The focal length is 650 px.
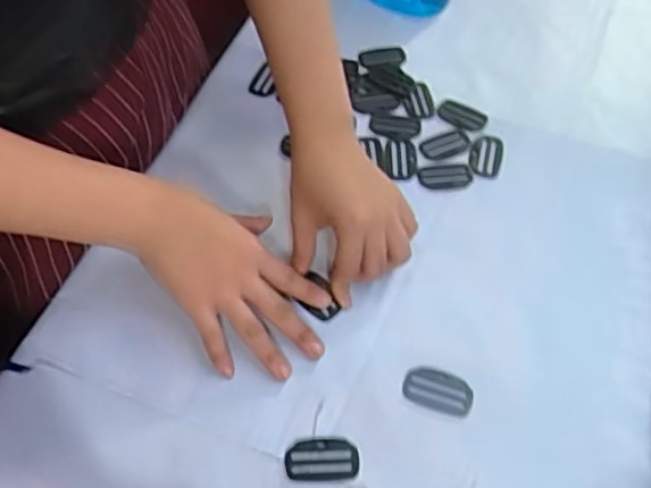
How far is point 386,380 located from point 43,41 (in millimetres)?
310

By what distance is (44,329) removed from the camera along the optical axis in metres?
0.46

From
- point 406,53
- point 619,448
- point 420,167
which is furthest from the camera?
point 406,53

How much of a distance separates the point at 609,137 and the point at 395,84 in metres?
0.20

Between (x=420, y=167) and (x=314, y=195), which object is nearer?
(x=314, y=195)

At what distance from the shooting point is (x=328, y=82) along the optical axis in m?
0.45

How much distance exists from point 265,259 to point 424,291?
12.7 centimetres

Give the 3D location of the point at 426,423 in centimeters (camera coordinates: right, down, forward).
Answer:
(6.7, 12.0, 43.0)

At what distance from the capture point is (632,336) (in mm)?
467

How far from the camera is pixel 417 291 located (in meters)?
0.49

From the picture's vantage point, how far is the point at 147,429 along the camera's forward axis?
420 mm

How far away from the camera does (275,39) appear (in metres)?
0.45

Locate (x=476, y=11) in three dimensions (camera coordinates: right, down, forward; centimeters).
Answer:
(16.1, -24.8, 69.0)

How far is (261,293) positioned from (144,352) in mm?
98

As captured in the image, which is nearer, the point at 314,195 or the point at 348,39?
the point at 314,195

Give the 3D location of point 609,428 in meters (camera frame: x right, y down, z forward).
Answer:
(0.189, 0.123, 0.429)

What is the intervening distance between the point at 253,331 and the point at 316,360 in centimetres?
5.1

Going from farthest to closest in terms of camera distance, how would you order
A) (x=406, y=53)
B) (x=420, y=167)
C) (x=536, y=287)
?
(x=406, y=53) → (x=420, y=167) → (x=536, y=287)

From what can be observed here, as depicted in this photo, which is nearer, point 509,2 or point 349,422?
point 349,422

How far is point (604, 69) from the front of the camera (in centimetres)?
63.6

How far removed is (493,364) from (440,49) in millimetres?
344

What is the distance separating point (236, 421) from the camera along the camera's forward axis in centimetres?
42.6

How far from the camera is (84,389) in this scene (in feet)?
1.43
